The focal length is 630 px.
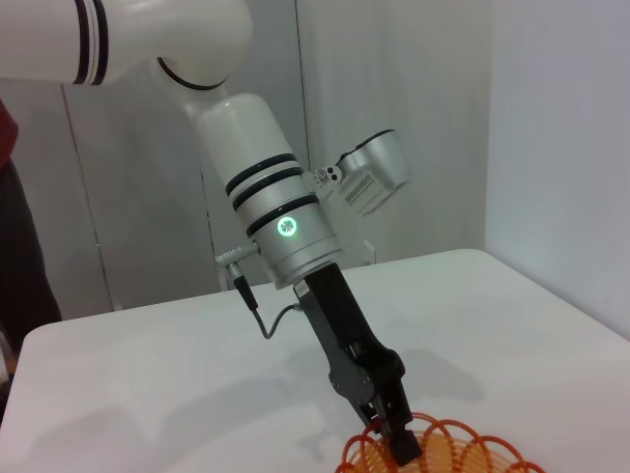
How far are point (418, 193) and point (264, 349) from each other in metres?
0.773

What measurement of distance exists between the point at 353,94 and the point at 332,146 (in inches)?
10.26

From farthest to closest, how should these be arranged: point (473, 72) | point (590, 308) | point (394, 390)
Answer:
point (473, 72) → point (590, 308) → point (394, 390)

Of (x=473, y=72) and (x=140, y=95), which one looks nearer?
(x=473, y=72)

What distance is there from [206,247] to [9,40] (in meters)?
1.664

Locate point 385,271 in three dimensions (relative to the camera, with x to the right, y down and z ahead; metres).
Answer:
(0.096, 0.047, 0.848)

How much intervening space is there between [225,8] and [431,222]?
96.6cm

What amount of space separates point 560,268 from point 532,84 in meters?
0.217

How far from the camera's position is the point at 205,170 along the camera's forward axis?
192.0 cm

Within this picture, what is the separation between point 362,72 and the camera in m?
1.525

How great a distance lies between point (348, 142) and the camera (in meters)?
1.701

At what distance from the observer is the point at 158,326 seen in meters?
0.731

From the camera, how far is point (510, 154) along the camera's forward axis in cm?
79.8

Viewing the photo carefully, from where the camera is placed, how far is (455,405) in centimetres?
56.5

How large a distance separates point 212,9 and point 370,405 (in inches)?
11.26

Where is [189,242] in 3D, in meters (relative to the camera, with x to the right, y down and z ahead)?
(-0.398, 0.018, 1.991)

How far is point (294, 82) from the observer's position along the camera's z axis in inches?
77.04

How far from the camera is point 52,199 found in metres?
1.809

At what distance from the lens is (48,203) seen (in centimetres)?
181.0

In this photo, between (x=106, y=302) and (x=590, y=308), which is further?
(x=106, y=302)

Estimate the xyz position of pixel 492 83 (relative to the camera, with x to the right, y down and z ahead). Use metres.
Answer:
(0.227, -0.195, 0.804)

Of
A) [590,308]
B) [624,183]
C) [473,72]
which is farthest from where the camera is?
[473,72]

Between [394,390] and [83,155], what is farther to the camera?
[83,155]
